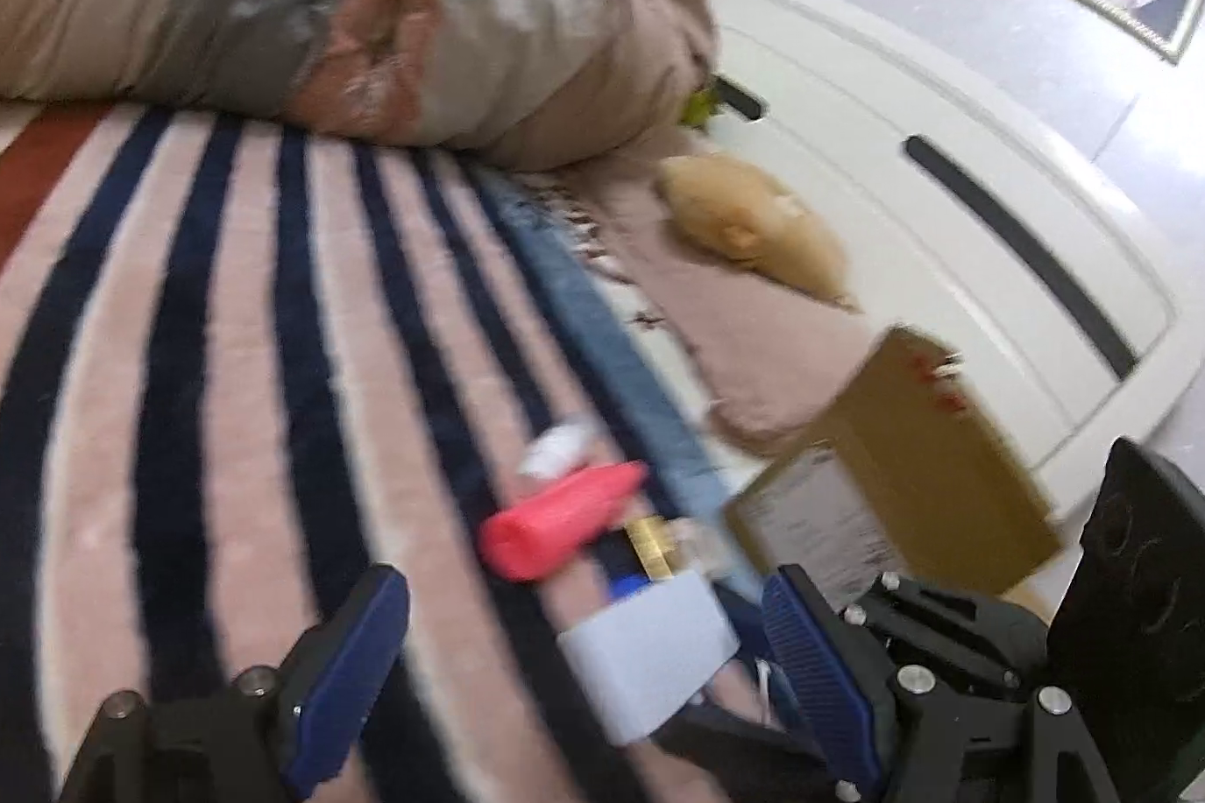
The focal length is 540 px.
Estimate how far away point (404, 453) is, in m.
0.240
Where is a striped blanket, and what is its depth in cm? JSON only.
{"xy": [201, 364], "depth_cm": 19.7}
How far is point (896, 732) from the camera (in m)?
0.063
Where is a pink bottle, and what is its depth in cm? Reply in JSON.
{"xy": [532, 538], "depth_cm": 21.5}
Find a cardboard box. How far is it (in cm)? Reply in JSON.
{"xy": [902, 475], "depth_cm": 24.8}
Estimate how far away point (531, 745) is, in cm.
17.5
